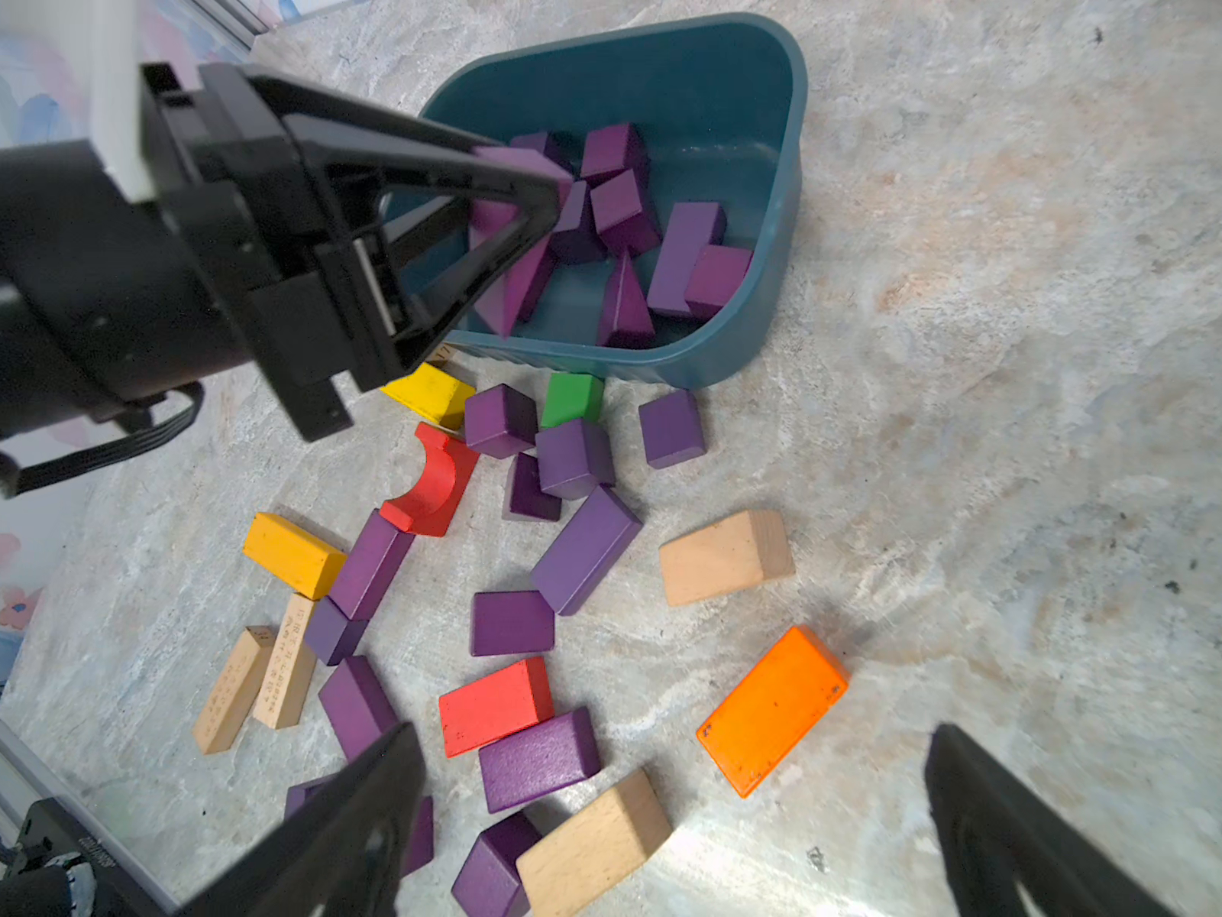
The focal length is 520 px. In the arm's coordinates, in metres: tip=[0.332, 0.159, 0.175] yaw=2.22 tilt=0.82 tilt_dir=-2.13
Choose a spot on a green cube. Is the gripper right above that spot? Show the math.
Green cube: pixel (573, 398)
Where the gripper would land: (802, 683)
Offset right in the image ≈ -0.122 m
Offset up in the image ≈ 0.137 m
Image right, in the arm's axes = (cos(yaw), sin(yaw)) = (cos(2.22), sin(2.22)) = (-0.605, 0.797)
Image up, in the arm's axes = (-sin(yaw), cos(yaw)) = (-0.797, -0.605)
Move = offset right * image right + offset up * image up = -0.122 * (-0.605, 0.797) + 0.137 * (-0.797, -0.605) = (-0.035, -0.180) m
Target = tip + move = (0.332, 0.159) + (-0.035, -0.180) = (0.297, -0.021) m
Distance to move = sqrt((-0.035)^2 + (-0.180)^2) = 0.183 m
Lined up (within 0.02 m)? 0.183 >= 0.02, so no
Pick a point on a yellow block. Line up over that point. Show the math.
Yellow block: pixel (429, 394)
Where the gripper would land: (802, 683)
Offset right in the image ≈ -0.232 m
Offset up in the image ≈ 0.154 m
Image right, in the arm's axes = (cos(yaw), sin(yaw)) = (cos(2.22), sin(2.22)) = (-0.605, 0.797)
Image up, in the arm's axes = (-sin(yaw), cos(yaw)) = (-0.797, -0.605)
Move = offset right * image right + offset up * image up = -0.232 * (-0.605, 0.797) + 0.154 * (-0.797, -0.605) = (0.018, -0.278) m
Target = tip + move = (0.332, 0.159) + (0.018, -0.278) = (0.350, -0.119) m
Distance to move = sqrt(0.018^2 + (-0.278)^2) = 0.279 m
Already lined up (within 0.02 m)? 0.279 >= 0.02, so no
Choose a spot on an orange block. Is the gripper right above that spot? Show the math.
Orange block: pixel (771, 711)
Where the gripper would land: (802, 683)
Offset right in the image ≈ -0.014 m
Offset up in the image ≈ -0.011 m
Image right, in the arm's axes = (cos(yaw), sin(yaw)) = (cos(2.22), sin(2.22)) = (-0.605, 0.797)
Image up, in the arm's axes = (-sin(yaw), cos(yaw)) = (-0.797, -0.605)
Move = offset right * image right + offset up * image up = -0.014 * (-0.605, 0.797) + (-0.011) * (-0.797, -0.605) = (0.017, -0.005) m
Target = tip + move = (0.332, 0.159) + (0.017, -0.005) = (0.349, 0.154) m
Distance to move = sqrt(0.017^2 + (-0.005)^2) = 0.018 m
Lined up (within 0.02 m)? 0.018 < 0.02, so yes
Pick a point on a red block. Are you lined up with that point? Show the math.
Red block: pixel (494, 708)
Where the gripper would land: (802, 683)
Offset right in the image ≈ -0.165 m
Offset up in the image ≈ -0.019 m
Image right, in the arm's axes = (cos(yaw), sin(yaw)) = (cos(2.22), sin(2.22)) = (-0.605, 0.797)
Image up, in the arm's axes = (-sin(yaw), cos(yaw)) = (-0.797, -0.605)
Move = offset right * image right + offset up * image up = -0.165 * (-0.605, 0.797) + (-0.019) * (-0.797, -0.605) = (0.115, -0.120) m
Target = tip + move = (0.332, 0.159) + (0.115, -0.120) = (0.447, 0.039) m
Distance to move = sqrt(0.115^2 + (-0.120)^2) = 0.166 m
Lined up (within 0.02 m)? 0.166 >= 0.02, so no
